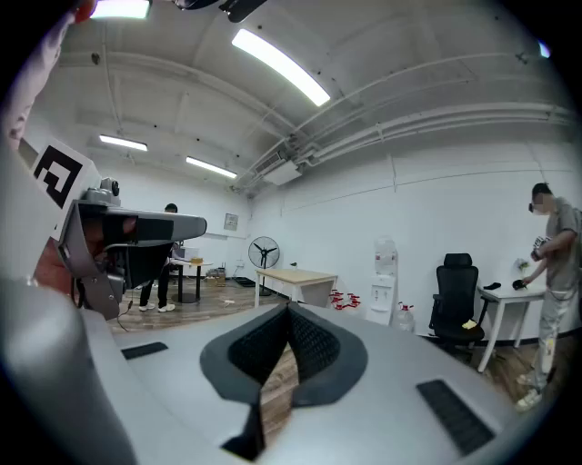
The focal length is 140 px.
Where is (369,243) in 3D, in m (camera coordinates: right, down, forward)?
(1.177, 0.112, 1.863)

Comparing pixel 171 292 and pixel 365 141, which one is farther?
pixel 171 292

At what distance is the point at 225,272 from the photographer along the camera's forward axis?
13.623 feet

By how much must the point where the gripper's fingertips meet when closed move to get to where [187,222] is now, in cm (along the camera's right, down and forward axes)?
(-10.3, -6.8, 2.2)

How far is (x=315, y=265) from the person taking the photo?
2.53 m

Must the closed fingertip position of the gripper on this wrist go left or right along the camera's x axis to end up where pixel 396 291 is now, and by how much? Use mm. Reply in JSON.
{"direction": "right", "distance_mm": 1408}

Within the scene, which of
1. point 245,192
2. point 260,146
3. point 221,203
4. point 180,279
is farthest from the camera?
point 245,192

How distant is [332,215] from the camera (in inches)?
95.40

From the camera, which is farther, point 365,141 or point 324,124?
point 324,124

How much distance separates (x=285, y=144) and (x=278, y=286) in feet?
10.24

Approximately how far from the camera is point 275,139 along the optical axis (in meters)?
2.54

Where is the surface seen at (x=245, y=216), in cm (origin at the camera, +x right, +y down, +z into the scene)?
(-153.3, -68.9, 466.0)

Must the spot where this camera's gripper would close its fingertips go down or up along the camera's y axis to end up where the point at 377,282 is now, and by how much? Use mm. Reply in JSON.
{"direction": "down", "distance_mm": 516}

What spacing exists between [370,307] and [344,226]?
1.30 metres

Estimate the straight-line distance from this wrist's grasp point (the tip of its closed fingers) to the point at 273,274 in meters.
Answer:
1.88

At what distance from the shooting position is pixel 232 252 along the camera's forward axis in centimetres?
434.1

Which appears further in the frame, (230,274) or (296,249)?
(230,274)

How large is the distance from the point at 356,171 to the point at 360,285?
6.268ft

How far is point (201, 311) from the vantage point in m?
1.79

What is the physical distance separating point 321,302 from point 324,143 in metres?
3.05

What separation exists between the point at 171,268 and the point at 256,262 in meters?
2.26

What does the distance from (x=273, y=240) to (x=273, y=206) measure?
1.10 metres

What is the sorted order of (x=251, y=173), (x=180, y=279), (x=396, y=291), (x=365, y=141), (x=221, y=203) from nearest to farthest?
1. (x=396, y=291)
2. (x=365, y=141)
3. (x=180, y=279)
4. (x=251, y=173)
5. (x=221, y=203)

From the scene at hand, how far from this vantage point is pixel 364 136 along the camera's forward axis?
161.7 centimetres

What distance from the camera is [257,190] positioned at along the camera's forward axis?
4.39 m

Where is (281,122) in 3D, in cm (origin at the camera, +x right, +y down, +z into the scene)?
(-15.8, -216.1, 215.8)

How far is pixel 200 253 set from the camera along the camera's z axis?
12.031 feet
